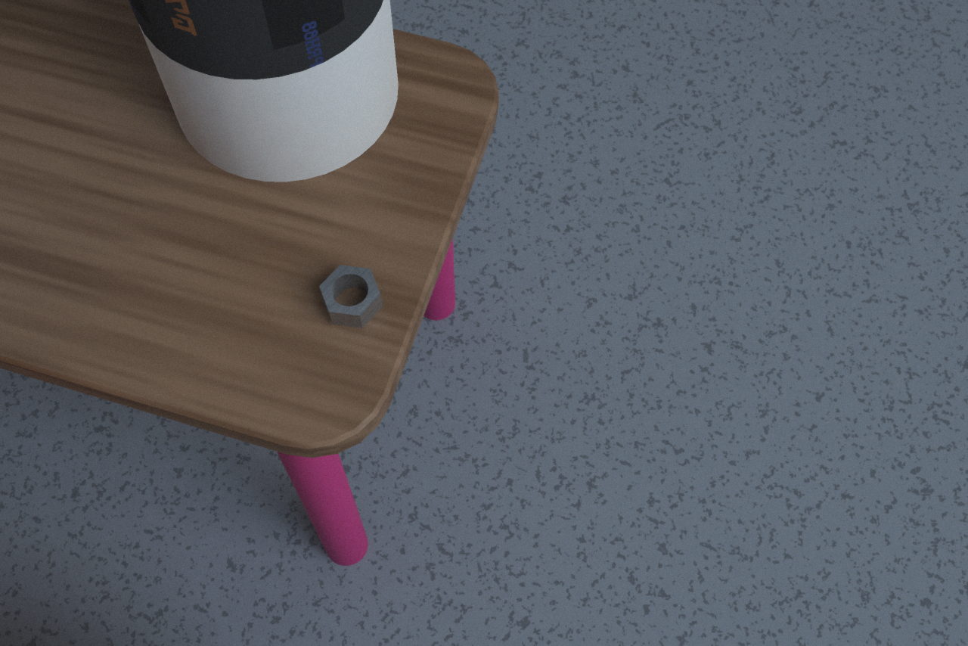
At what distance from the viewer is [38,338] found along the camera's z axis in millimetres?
249

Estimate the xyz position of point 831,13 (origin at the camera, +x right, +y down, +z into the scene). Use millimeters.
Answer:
(159, -142, 478)

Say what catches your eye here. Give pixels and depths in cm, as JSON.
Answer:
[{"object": "nut", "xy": [347, 281], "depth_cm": 25.2}]

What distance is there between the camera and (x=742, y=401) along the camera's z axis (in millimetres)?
390

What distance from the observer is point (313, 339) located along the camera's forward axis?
9.81 inches

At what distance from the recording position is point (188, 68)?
0.772ft

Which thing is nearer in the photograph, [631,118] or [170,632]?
[170,632]

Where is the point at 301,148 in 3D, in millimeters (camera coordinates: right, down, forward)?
(-45, -43, 259)

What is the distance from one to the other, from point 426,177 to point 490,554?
5.96 inches

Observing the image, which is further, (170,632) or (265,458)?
(265,458)

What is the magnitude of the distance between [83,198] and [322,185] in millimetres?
61

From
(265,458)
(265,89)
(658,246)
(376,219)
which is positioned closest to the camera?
(265,89)

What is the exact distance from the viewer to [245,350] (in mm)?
248

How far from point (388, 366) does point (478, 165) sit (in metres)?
0.065

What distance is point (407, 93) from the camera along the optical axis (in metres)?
0.283

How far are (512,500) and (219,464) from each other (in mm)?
106

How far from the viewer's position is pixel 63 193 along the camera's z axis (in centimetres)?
26.7

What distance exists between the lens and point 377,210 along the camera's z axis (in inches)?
10.46
